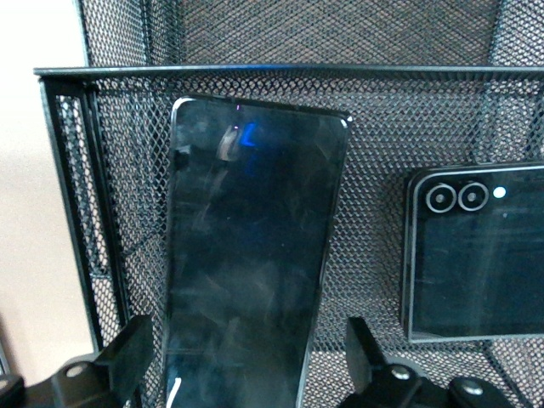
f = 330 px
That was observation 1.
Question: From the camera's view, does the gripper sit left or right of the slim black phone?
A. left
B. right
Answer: A

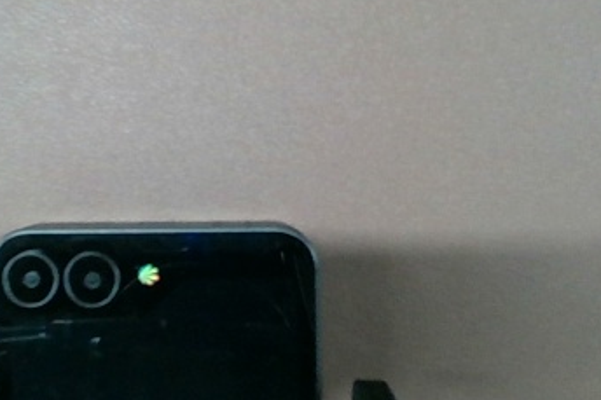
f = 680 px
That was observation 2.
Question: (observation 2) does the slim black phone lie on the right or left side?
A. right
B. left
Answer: B

